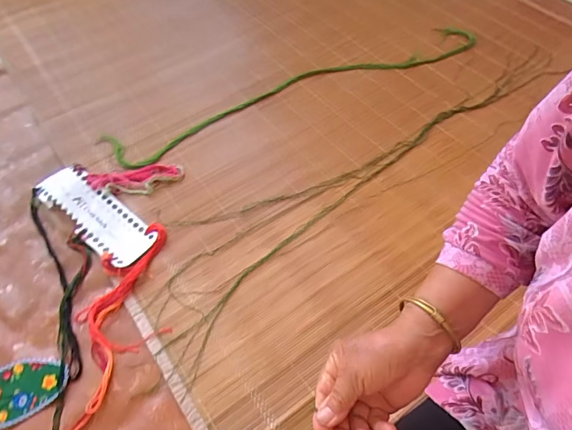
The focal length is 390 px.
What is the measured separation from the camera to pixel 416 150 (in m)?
0.71

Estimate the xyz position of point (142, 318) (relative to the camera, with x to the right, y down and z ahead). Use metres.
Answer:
(-0.205, 0.148, 0.563)

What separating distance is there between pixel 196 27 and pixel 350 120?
0.47 metres

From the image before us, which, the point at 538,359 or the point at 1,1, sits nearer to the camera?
the point at 538,359

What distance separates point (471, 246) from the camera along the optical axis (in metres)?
0.34

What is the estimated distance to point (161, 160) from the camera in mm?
730

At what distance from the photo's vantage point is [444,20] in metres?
0.90

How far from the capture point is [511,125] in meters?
0.72

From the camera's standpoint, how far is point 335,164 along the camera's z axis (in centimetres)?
70.4

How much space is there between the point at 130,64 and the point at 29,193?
0.39m

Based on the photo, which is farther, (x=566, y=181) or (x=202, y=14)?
(x=202, y=14)

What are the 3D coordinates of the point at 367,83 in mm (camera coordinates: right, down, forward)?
(169, -271, 814)

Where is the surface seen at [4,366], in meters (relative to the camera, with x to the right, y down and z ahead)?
(-0.374, 0.201, 0.523)

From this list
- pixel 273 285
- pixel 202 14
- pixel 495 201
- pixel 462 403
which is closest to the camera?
pixel 495 201

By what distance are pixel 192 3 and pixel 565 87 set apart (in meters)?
1.01

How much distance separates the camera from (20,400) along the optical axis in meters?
0.50

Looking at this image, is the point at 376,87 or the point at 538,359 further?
the point at 376,87

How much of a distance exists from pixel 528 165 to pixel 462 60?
619 mm

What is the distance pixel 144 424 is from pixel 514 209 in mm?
479

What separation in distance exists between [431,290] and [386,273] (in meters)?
0.24

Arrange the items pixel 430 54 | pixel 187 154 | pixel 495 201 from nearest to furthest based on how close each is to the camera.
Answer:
pixel 495 201 < pixel 187 154 < pixel 430 54

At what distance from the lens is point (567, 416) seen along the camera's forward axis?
24.1 centimetres

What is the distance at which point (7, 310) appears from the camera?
577 mm
